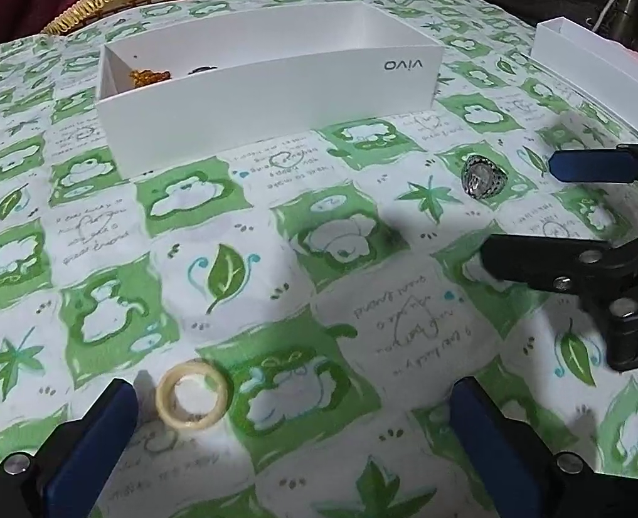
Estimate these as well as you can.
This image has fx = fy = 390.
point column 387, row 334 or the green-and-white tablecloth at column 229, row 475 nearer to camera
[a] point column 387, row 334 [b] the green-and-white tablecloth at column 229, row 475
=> b
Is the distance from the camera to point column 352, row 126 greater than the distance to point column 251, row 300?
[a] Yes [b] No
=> a
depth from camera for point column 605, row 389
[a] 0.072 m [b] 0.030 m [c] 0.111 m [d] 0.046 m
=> c
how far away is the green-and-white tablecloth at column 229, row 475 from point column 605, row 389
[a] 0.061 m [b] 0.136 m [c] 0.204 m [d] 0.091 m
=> b
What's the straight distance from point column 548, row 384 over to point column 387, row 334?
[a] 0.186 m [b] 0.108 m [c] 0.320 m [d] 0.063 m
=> d
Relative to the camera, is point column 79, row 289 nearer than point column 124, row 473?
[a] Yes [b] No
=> b
